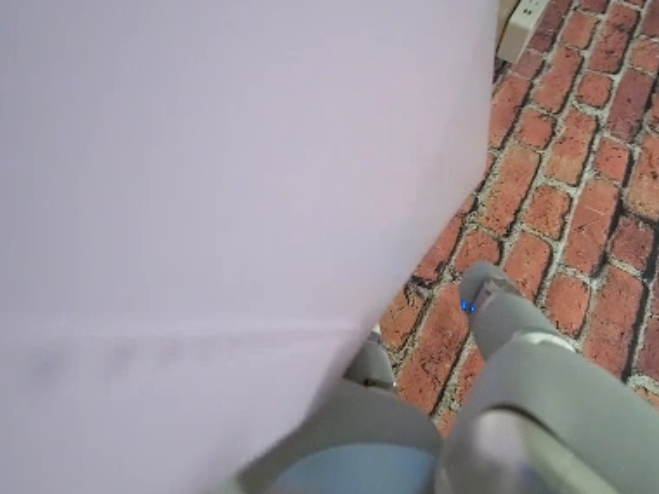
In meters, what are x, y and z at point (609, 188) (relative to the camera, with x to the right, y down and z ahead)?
(0.475, -0.092, 0.620)

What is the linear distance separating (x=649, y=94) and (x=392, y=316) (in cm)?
67.3

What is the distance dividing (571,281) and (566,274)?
1.2cm

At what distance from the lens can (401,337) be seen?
524 mm

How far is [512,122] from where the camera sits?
70.9cm

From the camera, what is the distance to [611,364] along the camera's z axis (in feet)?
1.588

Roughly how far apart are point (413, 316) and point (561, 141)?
1.400ft

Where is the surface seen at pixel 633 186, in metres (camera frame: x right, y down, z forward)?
(0.518, -0.095, 0.619)

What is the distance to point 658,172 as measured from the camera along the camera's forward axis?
63.0 centimetres

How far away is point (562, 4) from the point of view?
0.864m

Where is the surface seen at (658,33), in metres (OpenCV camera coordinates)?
(0.707, -0.422, 0.798)

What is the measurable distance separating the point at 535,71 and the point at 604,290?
45.2 cm

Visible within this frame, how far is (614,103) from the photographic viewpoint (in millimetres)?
716

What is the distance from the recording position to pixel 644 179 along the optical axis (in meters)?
0.625

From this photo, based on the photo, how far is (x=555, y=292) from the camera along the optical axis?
0.538m

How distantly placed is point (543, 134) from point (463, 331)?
40.2cm

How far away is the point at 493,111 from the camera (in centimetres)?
72.6

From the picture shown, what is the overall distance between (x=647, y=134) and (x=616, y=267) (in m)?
0.294
